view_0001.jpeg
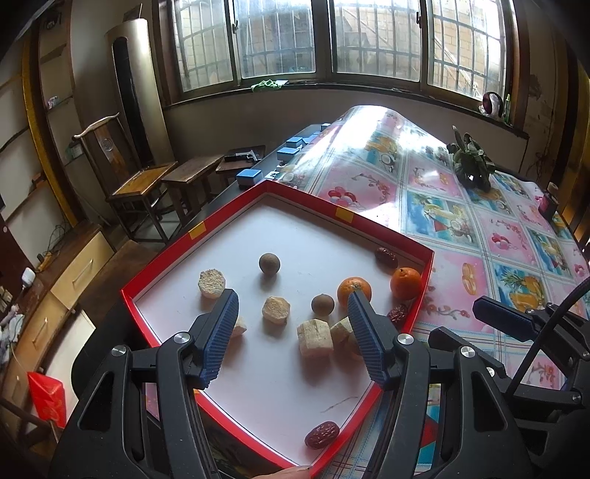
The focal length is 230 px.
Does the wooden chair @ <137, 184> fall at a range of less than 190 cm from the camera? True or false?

True

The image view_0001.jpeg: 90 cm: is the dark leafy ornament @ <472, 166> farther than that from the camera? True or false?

False

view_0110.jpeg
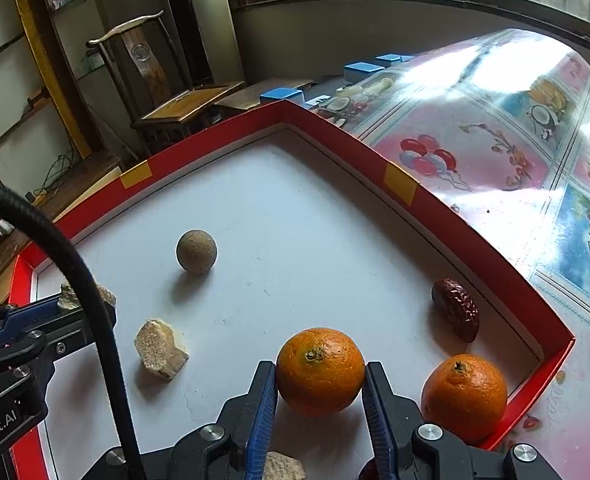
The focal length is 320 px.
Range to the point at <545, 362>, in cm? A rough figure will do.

About 10 cm

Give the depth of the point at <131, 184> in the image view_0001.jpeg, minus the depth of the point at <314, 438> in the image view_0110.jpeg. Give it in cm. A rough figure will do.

109 cm

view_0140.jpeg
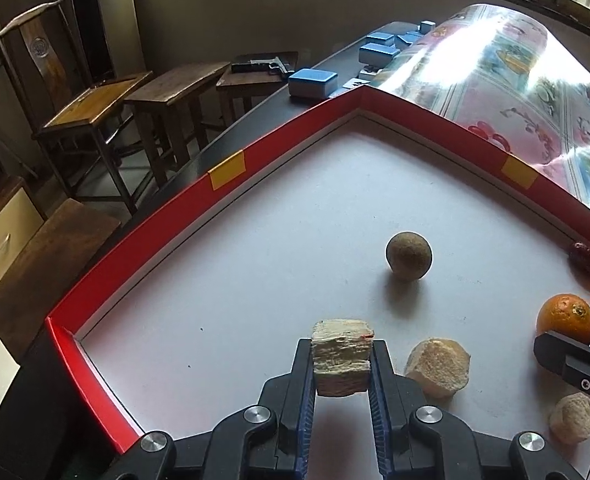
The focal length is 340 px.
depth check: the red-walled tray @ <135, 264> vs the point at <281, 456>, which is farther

The red-walled tray @ <135, 264>

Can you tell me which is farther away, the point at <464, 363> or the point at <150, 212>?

The point at <150, 212>

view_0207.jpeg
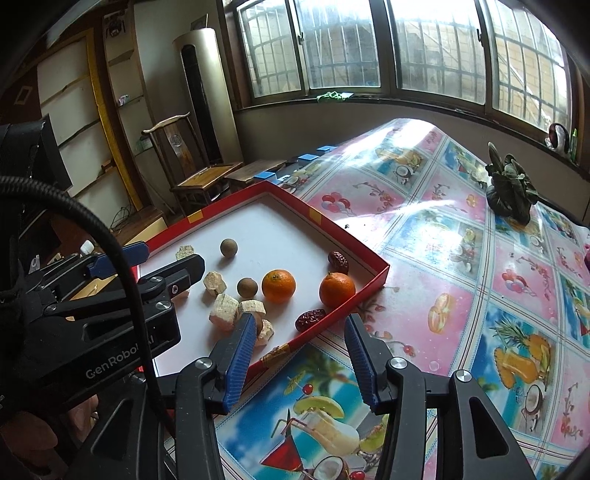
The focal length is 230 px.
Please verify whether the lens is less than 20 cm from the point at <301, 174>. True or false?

False

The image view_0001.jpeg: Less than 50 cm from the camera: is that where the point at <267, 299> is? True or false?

True

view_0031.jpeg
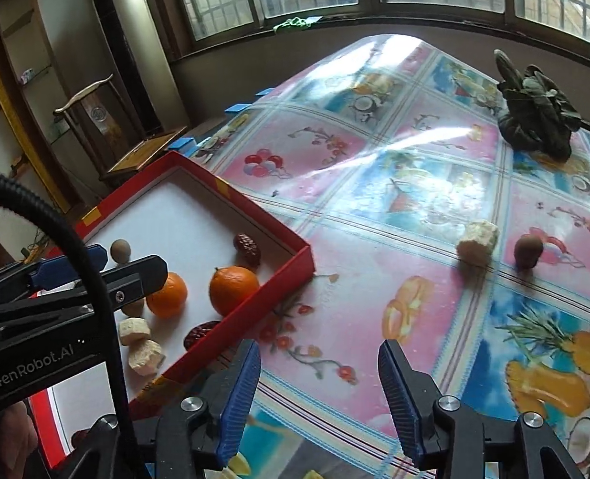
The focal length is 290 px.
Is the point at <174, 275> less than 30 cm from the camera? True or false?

True

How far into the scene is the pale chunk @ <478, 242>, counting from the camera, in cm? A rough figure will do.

About 17 cm

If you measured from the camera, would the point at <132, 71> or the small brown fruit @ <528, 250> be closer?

The small brown fruit @ <528, 250>

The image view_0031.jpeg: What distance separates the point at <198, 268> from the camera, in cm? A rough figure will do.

About 23 cm

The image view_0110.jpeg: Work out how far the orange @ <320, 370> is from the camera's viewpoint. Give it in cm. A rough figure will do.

About 10 cm

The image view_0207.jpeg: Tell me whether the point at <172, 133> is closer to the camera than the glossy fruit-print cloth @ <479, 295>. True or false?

False

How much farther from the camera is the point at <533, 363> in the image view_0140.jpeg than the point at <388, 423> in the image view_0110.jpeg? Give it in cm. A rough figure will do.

6 cm

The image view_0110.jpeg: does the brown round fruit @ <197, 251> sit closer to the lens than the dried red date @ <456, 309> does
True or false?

False

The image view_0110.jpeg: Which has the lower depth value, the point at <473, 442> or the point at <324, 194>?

The point at <473, 442>

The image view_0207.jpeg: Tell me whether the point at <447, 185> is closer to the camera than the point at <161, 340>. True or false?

False

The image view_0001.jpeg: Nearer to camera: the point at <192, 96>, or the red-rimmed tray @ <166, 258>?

The red-rimmed tray @ <166, 258>

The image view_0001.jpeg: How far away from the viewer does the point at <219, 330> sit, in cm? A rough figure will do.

About 9 cm

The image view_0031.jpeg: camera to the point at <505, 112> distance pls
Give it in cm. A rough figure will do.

About 30 cm

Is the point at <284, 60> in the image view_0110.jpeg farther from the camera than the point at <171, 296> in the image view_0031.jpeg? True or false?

True

